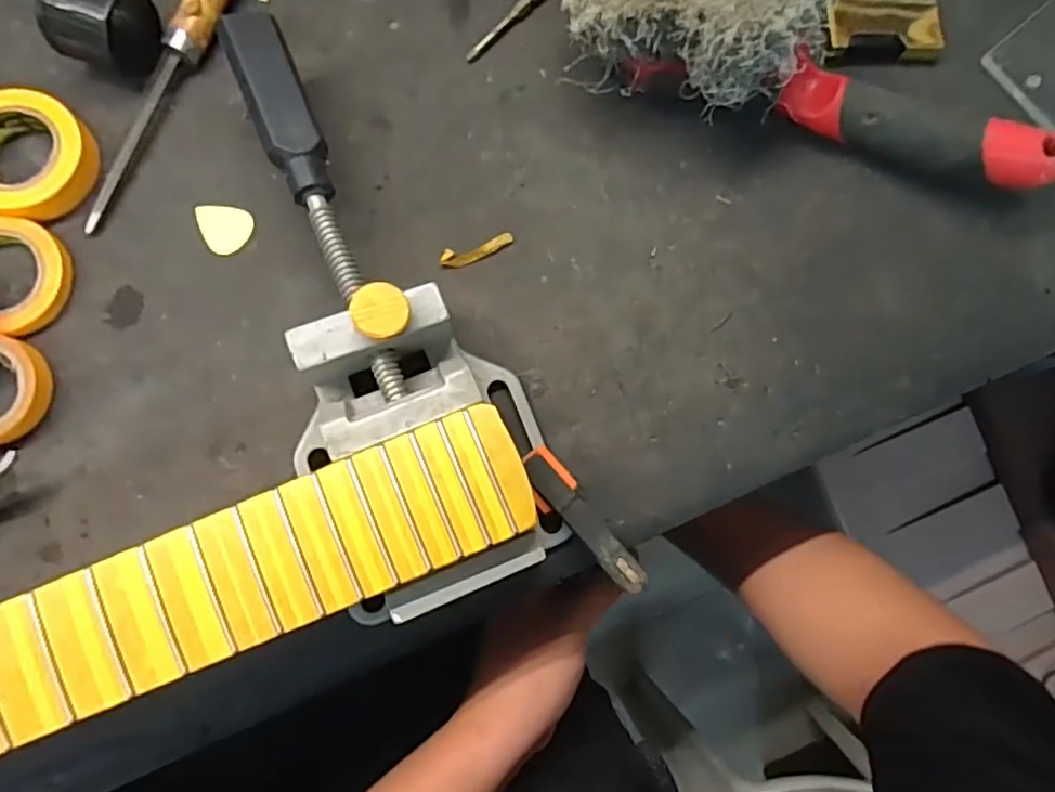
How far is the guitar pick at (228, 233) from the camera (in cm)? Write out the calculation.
Edge pixels: (196, 223), (255, 223)
Real size ~ 3.0 cm
Apparent size = 255 - 196 = 59 px
Focal length ~ 630 px
Distance from the camera = focal length * real size / apparent size = 630 * 3.0 / 59 = 32.0 cm
